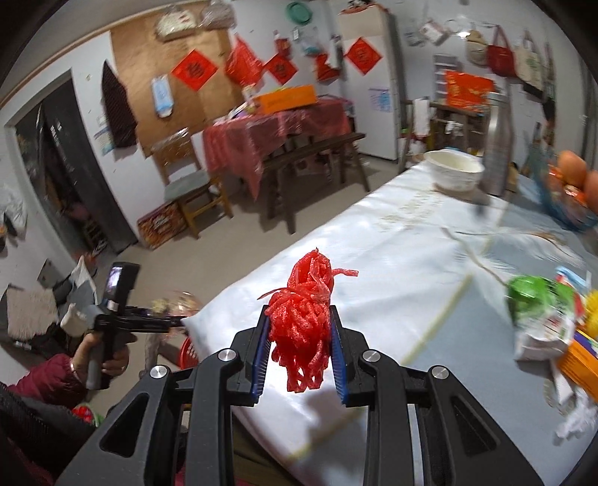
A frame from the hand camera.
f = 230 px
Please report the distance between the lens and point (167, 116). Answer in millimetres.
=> Approx. 1469 mm
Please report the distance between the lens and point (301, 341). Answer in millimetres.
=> Approx. 100 mm
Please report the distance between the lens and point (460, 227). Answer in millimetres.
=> Approx. 277 mm
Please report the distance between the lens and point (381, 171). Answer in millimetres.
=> Approx. 2102 mm
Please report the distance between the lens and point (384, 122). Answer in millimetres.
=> Approx. 1973 mm
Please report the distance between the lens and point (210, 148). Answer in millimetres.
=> Approx. 1634 mm
